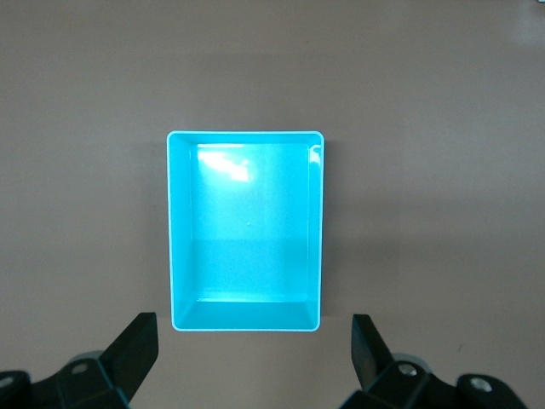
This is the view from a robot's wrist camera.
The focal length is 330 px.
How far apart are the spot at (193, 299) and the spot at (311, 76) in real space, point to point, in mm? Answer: 469 mm.
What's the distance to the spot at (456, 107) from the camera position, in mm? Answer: 603 mm.
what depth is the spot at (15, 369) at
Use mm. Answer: 650 mm.
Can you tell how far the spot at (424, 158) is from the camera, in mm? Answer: 612 mm.
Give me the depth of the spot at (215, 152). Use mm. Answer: 608 mm.
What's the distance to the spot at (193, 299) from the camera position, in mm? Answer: 627 mm.
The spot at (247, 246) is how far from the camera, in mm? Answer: 627 mm.
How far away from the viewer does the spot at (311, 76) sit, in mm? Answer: 596 mm.
